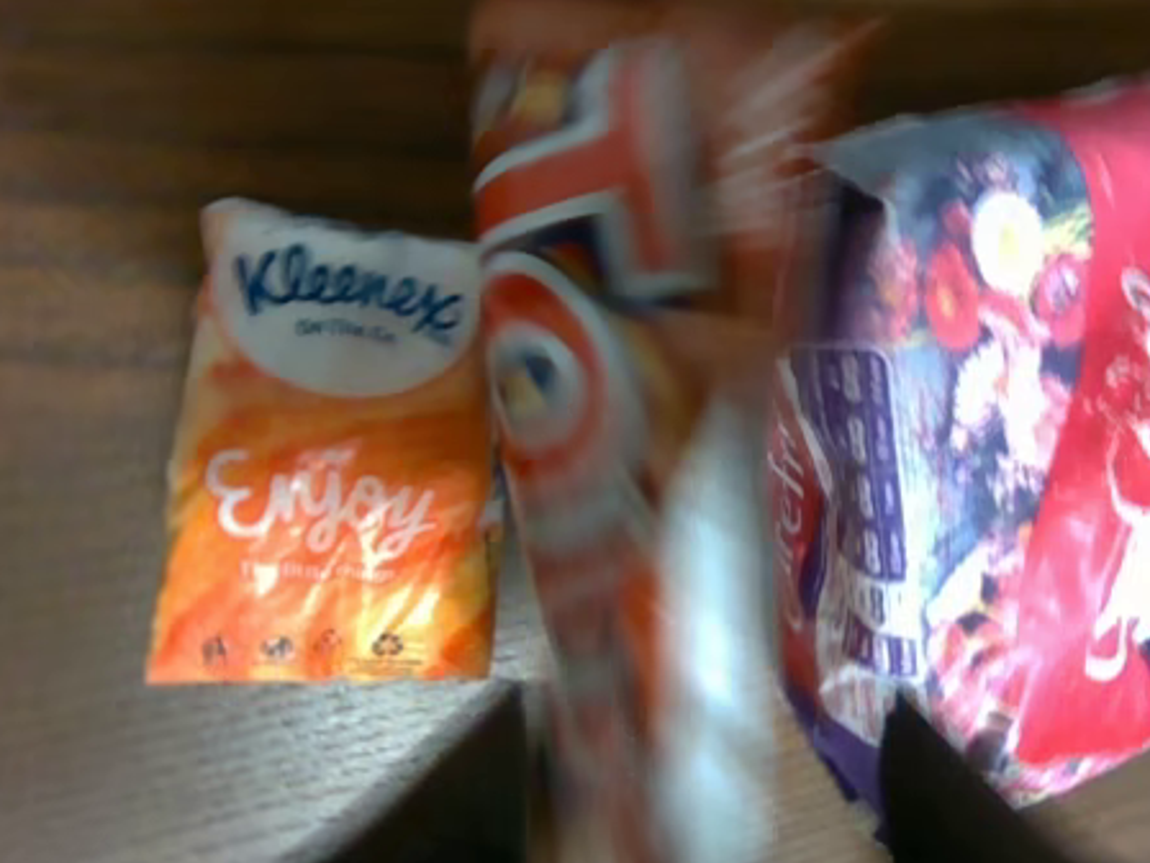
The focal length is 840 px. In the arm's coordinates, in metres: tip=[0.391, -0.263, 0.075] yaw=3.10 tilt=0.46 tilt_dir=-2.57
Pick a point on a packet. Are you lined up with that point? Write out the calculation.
Packet: pixel (334, 530)
Going straight down, the gripper lands at: (542, 519)
Offset right in the image ≈ -0.038 m
Offset up in the image ≈ 0.012 m
Image right, in the arm's axes = (cos(yaw), sin(yaw)) = (cos(3.10), sin(3.10)) = (-0.999, 0.042)
Image up, in the arm's axes = (-sin(yaw), cos(yaw)) = (-0.042, -0.999)
Move = offset right × image right + offset up × image up = -0.038 × (-0.999, 0.042) + 0.012 × (-0.042, -0.999) = (0.037, -0.014) m
Goal = tip + move = (0.391, -0.263) + (0.037, -0.014) = (0.428, -0.277) m
Distance to move = √(0.037² + (-0.014)²) = 0.040 m
Lined up (within 0.02 m)? 0.040 ≥ 0.02, so no
